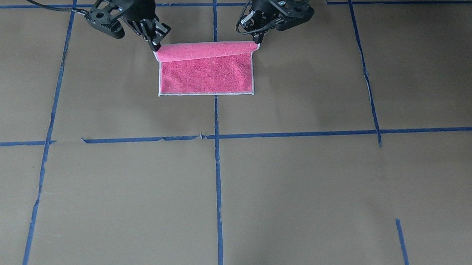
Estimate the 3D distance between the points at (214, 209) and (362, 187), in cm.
34.6
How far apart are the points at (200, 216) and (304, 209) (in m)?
0.234
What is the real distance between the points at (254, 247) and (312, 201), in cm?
16.3
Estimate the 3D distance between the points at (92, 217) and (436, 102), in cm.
88.2
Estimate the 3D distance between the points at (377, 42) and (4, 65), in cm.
99.6
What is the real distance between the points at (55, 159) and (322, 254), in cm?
63.4
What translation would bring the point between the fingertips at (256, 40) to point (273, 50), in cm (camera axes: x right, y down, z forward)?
5.2, 1.3, 9.0
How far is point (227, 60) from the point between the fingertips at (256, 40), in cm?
10.7
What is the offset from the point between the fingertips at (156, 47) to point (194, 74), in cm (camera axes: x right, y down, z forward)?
8.2, 6.1, 6.7
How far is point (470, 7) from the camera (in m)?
1.034
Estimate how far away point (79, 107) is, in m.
0.846
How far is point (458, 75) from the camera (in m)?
0.932
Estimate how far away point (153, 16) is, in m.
0.712
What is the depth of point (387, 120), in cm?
87.4
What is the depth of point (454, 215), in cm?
78.1
